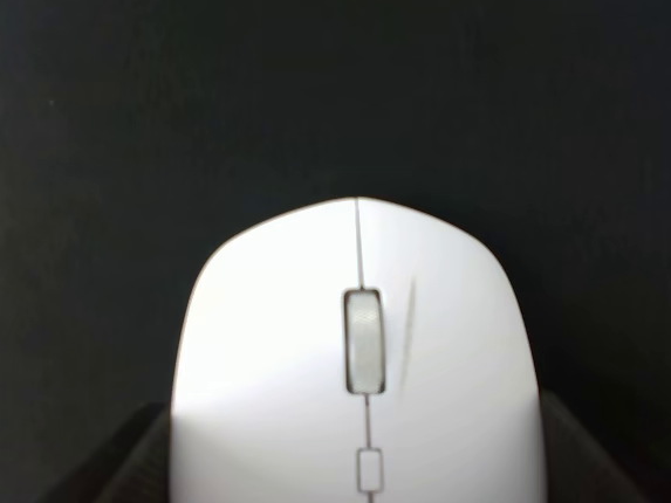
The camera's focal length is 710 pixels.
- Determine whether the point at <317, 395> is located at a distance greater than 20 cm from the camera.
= No.
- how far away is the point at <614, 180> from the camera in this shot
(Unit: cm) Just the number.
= 13.3
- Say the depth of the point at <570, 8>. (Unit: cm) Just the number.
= 13.2
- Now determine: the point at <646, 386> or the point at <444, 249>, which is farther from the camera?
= point at <646, 386>
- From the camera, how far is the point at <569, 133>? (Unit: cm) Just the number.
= 13.3
